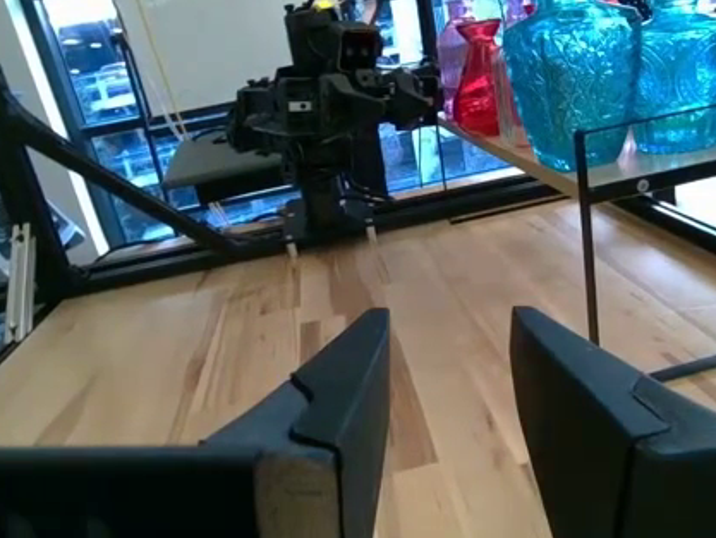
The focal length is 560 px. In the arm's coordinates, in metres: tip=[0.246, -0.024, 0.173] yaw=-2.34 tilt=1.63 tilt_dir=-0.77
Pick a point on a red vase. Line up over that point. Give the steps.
Red vase: pixel (476, 97)
Spot straight below the gripper: below the image
Offset right in the image ≈ 0.060 m
Offset up in the image ≈ 0.440 m
Image right, in the arm's axes = (cos(yaw), sin(yaw)) = (cos(-2.34), sin(-2.34)) = (-0.696, -0.718)
Image up, in the arm's axes = (-sin(yaw), cos(yaw)) = (0.718, -0.696)
Move = offset right · image right + offset up · image up = 0.060 · (-0.696, -0.718) + 0.440 · (0.718, -0.696) = (0.274, -0.349) m
Target = tip + move = (0.246, -0.024) + (0.274, -0.349) = (0.520, -0.373) m
Length of the move = √(0.274² + (-0.349)²) = 0.444 m
Already lined up (within 0.02 m)? 0.444 ≥ 0.02, so no
